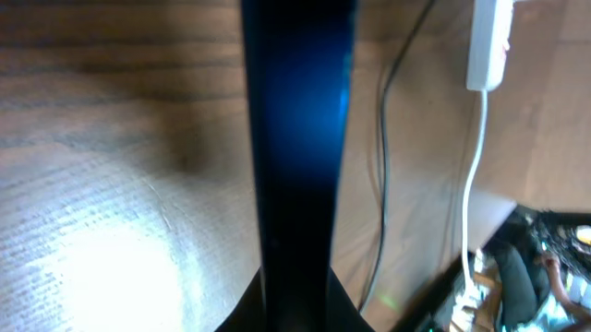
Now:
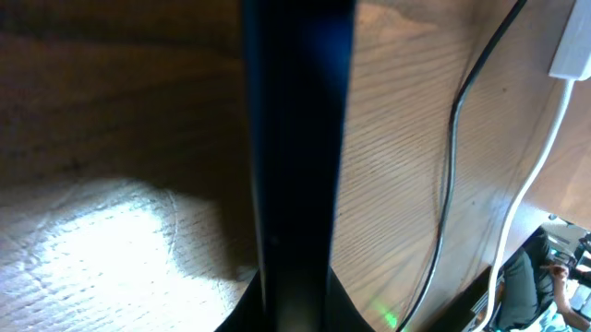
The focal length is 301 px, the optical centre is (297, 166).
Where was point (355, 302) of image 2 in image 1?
[339, 268]
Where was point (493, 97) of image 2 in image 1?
[420, 106]
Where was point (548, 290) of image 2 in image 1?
[545, 283]
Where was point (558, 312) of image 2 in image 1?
[557, 304]
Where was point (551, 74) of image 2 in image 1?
[468, 87]
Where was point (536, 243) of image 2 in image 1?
[526, 241]
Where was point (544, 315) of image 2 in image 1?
[544, 310]
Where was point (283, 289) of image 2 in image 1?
on the gripper
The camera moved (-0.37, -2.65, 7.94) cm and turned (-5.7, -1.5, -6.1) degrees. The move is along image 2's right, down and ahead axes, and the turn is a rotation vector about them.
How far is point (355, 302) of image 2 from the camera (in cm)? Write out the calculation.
Match in image 1: (339, 268)
Lens distortion: small
With the camera's turn undone = (339, 268) rotated by (5.7, 1.5, 6.1) degrees = (336, 240)
Disparity in y = 240 - 302 = -62 px
Pixels from centre = 240 - 166 = 74 px
Depth = (focal length * move down - pixels from centre * move ahead) / disparity = (301 * (-2.65) - 74 * 7.94) / (-62) = (-797.65 - 587.56) / (-62) = -1385.21 / (-62) = 22.3 cm
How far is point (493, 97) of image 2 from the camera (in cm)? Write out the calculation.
Match in image 1: (420, 106)
Lens distortion: small
With the camera's turn undone = (420, 106) rotated by (5.7, 1.5, 6.1) degrees = (440, 88)
Disparity in x = 440 - 493 = -53 px
Pixels from centre = 440 - 297 = 143 px
Depth = (focal length * move right - pixels from centre * move ahead) / disparity = (301 * (-0.37) - 143 * 7.94) / (-53) = (-111.37 - 1135.42) / (-53) = -1246.79 / (-53) = 23.5 cm
